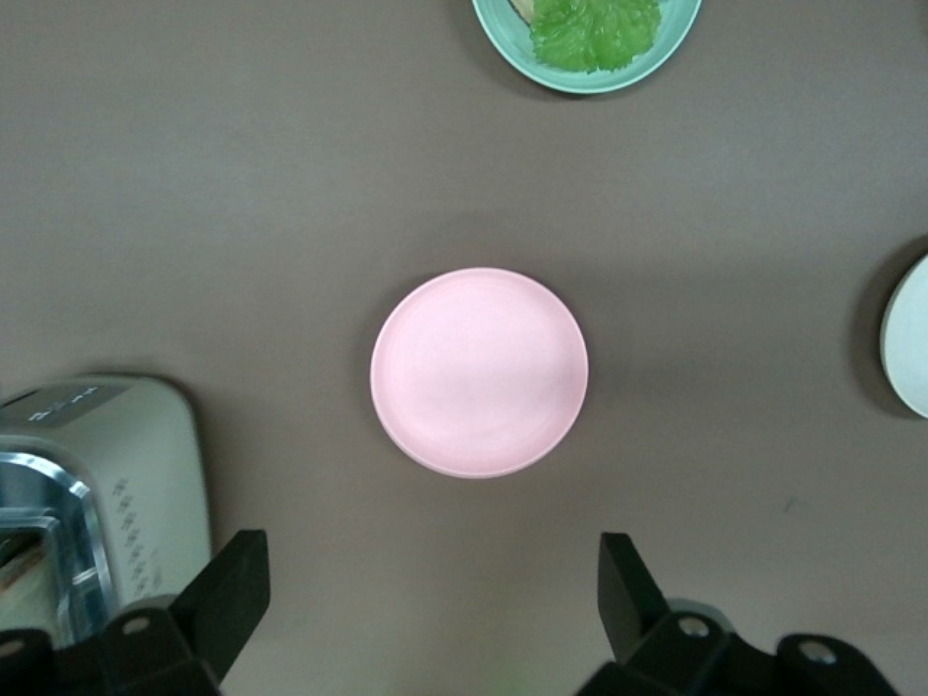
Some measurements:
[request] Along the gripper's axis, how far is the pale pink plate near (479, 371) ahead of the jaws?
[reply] Approx. 14.6 in
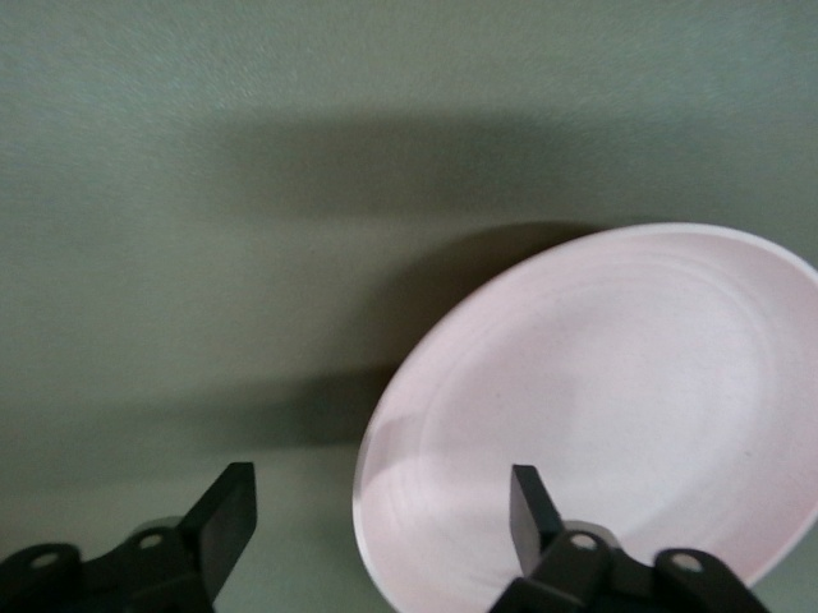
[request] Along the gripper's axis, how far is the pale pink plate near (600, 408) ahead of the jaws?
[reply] Approx. 1.3 in
